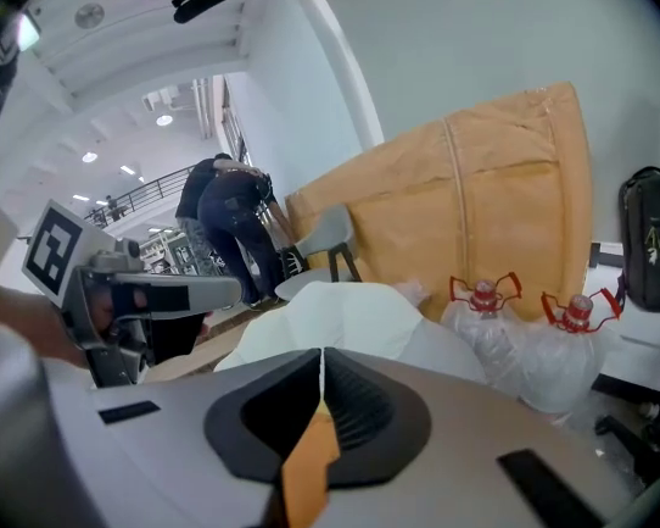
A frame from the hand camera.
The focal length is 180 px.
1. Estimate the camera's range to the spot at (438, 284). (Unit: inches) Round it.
30 inches.
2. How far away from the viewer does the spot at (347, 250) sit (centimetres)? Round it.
88 centimetres.
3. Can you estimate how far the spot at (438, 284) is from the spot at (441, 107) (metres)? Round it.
0.78 metres.
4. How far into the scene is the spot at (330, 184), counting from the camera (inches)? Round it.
44 inches.
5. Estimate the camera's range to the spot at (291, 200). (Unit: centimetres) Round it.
170 centimetres.
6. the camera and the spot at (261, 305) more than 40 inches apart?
Yes.
